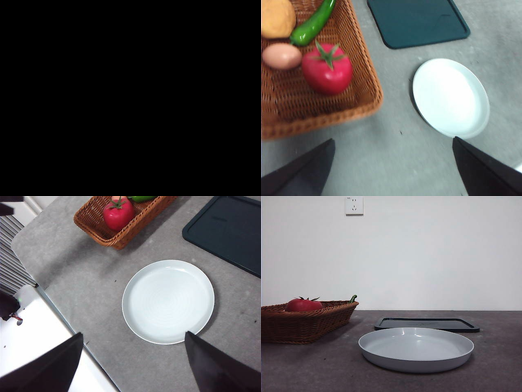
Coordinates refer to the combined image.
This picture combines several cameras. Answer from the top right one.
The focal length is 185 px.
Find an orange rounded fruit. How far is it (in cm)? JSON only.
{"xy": [276, 17], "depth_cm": 30.6}
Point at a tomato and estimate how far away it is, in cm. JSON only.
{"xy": [326, 73], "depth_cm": 27.8}
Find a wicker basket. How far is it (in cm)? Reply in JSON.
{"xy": [365, 67], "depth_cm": 32.5}
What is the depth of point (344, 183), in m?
0.299
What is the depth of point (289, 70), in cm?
33.2
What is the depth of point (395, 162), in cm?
33.5
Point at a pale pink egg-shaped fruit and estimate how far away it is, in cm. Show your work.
Location: (281, 55)
Endpoints: (282, 42), (282, 69)
Size in the image = 69 - 42 = 27 px
Real size ≈ 4.3 cm
Distance = focal length · real size / size in the image = 185 · 4.3 / 27 = 29.5 cm
